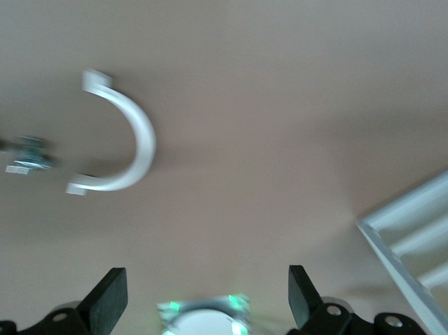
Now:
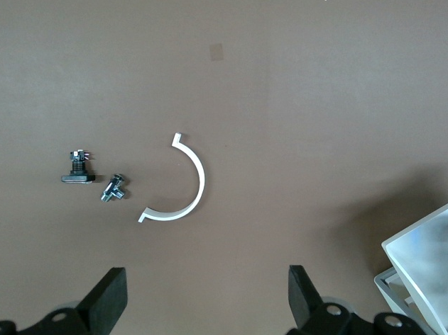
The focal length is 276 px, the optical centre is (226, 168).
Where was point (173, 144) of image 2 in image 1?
[94, 89]
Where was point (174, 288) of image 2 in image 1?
[139, 255]
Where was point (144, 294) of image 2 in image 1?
[107, 265]
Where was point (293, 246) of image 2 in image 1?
[271, 198]
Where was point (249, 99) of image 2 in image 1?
[195, 6]
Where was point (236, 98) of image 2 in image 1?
[175, 6]
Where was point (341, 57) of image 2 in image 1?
out of view
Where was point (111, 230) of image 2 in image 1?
[45, 205]
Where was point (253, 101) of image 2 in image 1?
[201, 9]
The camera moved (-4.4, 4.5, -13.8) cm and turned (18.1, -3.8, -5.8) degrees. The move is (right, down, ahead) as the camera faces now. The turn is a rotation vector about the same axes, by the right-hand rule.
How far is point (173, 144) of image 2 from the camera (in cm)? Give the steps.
Match in image 1: (94, 89)
Lens distortion: small
Corrected for the turn = (94, 89) rotated by (-18.1, 3.8, 5.8) degrees = (125, 168)
Parallax in x = 125 - 173 = -48 px
Pixels from centre = 125 - 226 = -101 px
Depth = (focal length * move right - pixels from centre * move ahead) / parallax = (276 * (-4.4) - (-101) * (-13.8)) / (-48) = (-1214.4 - 1393.8) / (-48) = -2608.2 / (-48) = 54.3 cm
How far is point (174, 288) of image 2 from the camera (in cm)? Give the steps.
Match in image 1: (139, 255)
Lens distortion: small
Corrected for the turn = (139, 255) rotated by (-18.1, 3.8, 5.8) degrees = (132, 351)
Parallax in y = 351 - 288 = 63 px
Pixels from centre = 351 - 168 = 183 px
Depth = (focal length * move down - pixels from centre * move ahead) / parallax = (276 * 4.5 - 183 * (-13.8)) / 63 = (1242 - (-2525.4)) / 63 = 3767.4 / 63 = 59.8 cm
